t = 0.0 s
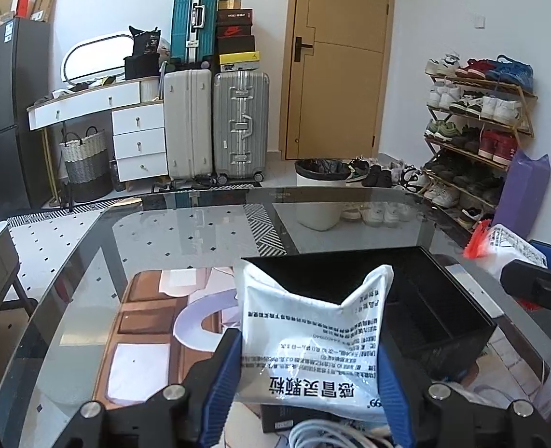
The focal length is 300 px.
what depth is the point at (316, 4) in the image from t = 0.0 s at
about 1853 millimetres

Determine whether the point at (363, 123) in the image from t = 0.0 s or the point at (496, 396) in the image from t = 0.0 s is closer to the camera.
the point at (496, 396) in the image from t = 0.0 s

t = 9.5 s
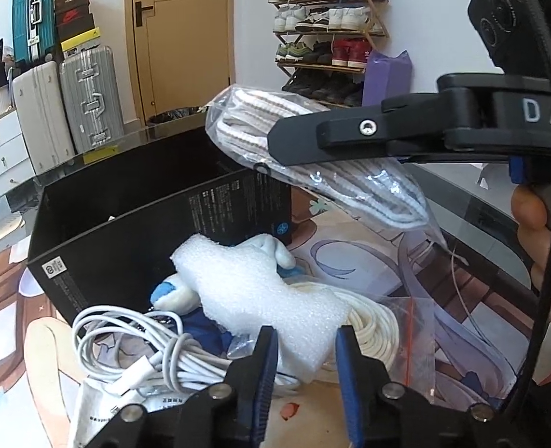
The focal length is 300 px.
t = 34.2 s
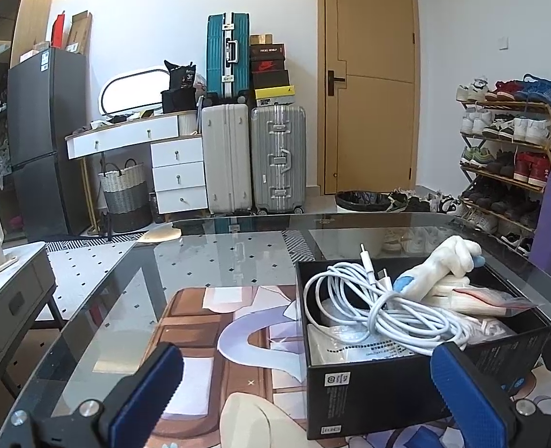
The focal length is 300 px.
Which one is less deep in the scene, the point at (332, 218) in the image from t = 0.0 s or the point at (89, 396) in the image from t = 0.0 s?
the point at (89, 396) in the image from t = 0.0 s

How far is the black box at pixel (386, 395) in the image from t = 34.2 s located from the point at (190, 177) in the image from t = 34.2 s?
about 1852 millimetres

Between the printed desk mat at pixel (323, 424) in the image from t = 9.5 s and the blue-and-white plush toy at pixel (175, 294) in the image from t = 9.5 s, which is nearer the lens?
the printed desk mat

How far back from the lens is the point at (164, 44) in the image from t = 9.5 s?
about 1903 millimetres

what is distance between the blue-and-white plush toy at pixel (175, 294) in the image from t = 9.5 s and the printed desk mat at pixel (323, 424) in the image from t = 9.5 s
about 104 millimetres

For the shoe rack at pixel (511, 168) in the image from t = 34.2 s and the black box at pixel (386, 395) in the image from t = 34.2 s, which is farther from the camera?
the shoe rack

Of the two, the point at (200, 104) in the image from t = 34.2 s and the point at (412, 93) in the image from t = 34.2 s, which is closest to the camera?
the point at (200, 104) in the image from t = 34.2 s

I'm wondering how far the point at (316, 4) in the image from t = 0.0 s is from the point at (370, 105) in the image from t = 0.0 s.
about 1008 millimetres

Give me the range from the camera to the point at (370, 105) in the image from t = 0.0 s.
about 2362 millimetres

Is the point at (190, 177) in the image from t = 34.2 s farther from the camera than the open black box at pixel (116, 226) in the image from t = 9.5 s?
yep

